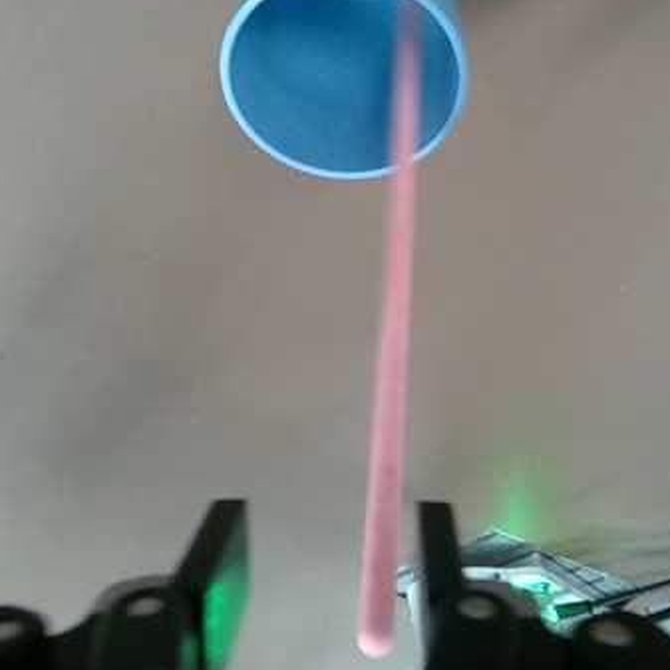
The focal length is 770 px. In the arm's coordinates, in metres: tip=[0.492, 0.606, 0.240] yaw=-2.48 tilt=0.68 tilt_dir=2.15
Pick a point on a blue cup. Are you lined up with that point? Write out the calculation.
Blue cup: at (309, 44)
Spot straight below the gripper: (385, 50)
Gap right in the image ≈ -0.030 m
Gap up in the image ≈ 0.006 m
Image right, in the arm's axes = (cos(yaw), sin(yaw)) = (cos(-2.48), sin(-2.48)) = (-0.789, -0.614)
Image up, in the arm's axes = (-sin(yaw), cos(yaw)) = (0.614, -0.789)
Move = gap right * image right + gap up * image up = -0.030 * (-0.789, -0.614) + 0.006 * (0.614, -0.789) = (0.027, 0.014) m
New position = tip + move = (0.492, 0.606) + (0.027, 0.014) = (0.519, 0.620) m
Length of the move = sqrt(0.027^2 + 0.014^2) = 0.030 m
Lined up (within 0.02 m)? 0.030 >= 0.02, so no
